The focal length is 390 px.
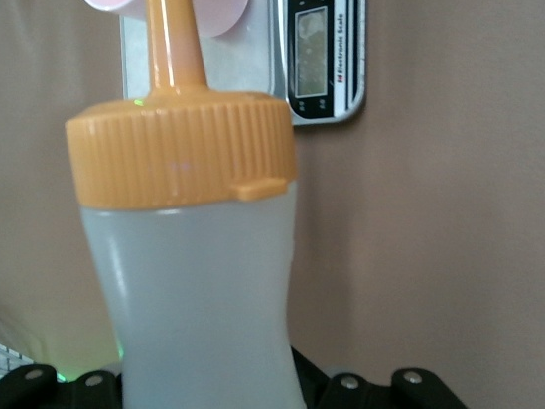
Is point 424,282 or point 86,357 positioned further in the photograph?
point 86,357

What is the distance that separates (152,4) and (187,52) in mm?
15

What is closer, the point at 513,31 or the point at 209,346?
the point at 209,346

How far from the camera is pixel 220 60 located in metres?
0.267

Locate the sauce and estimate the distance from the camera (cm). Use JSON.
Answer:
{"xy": [190, 292], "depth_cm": 7.8}

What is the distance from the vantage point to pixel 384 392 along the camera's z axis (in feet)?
0.352

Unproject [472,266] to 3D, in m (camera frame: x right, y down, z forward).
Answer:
(0.118, 0.037, 0.230)

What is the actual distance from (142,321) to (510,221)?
212 millimetres

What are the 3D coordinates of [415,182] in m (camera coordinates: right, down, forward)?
(0.089, -0.014, 0.242)

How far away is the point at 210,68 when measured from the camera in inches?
10.72

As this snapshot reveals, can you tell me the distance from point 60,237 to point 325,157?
1.160ft

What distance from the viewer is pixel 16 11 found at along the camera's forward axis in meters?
0.460

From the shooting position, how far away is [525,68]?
8.20 inches

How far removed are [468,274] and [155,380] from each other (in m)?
0.206

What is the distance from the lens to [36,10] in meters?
0.439

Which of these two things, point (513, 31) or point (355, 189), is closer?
point (513, 31)

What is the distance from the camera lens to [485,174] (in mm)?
222

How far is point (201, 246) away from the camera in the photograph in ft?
0.251
